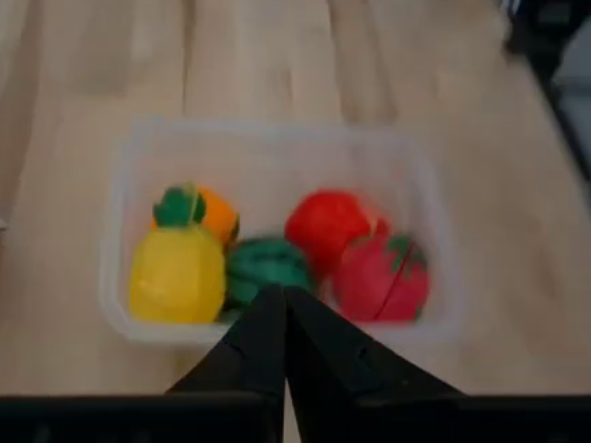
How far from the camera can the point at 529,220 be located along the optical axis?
0.407m

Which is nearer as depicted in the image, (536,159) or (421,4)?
(536,159)

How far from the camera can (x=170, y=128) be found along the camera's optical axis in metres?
0.247

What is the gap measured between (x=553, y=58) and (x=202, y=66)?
364 mm

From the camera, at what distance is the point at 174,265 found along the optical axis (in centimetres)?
21.1

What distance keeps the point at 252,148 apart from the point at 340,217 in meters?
0.068

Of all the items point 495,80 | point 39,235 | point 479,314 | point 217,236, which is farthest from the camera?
point 495,80

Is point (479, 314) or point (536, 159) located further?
point (536, 159)

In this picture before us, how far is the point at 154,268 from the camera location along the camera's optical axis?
0.208 metres

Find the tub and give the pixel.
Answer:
(274,188)

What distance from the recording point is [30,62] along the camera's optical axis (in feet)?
1.203

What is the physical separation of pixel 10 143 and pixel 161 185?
16.1cm

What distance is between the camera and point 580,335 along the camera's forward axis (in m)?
0.359

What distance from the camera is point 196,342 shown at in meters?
0.206

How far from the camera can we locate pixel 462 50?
0.500 metres

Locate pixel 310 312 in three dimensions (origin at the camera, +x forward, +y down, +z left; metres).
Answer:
(0.089, 0.018, -0.003)

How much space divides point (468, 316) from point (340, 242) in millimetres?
148

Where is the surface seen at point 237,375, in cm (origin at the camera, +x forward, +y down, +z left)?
(6.2, 2.2, 0.8)
